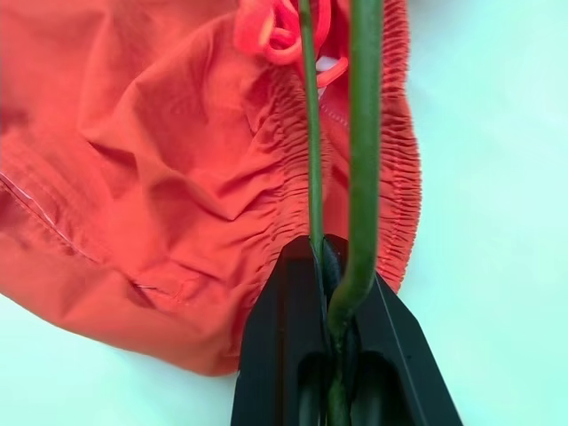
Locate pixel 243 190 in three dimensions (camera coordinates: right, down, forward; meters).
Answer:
(-0.012, -0.008, 0.114)

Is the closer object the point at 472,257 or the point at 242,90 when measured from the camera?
the point at 242,90

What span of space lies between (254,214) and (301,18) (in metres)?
0.058

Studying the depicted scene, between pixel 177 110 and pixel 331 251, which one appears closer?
pixel 331 251

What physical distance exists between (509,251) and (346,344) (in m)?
0.159

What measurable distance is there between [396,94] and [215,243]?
0.070 m

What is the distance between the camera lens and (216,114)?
0.121 m

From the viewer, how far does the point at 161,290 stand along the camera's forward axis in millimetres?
103

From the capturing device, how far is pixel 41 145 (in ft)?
0.404

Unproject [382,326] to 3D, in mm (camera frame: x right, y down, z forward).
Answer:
(19, 20, 62)

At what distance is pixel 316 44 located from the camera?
0.323ft

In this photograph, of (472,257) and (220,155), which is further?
(472,257)

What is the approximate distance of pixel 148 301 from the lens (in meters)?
0.102

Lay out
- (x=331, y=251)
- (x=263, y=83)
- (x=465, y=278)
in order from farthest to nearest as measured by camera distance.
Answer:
(x=465, y=278), (x=263, y=83), (x=331, y=251)

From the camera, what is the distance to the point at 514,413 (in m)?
0.146

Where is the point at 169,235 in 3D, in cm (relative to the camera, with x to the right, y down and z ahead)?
(-3.5, 0.7, 11.0)

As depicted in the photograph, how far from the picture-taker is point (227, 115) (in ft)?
0.392

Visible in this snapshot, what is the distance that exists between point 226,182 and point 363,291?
2.62 inches

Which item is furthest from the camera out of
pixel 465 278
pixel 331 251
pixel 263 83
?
pixel 465 278

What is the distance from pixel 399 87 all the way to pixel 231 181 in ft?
0.192

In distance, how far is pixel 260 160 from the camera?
112mm

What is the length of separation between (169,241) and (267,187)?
3.5 centimetres

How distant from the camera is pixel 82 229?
114mm
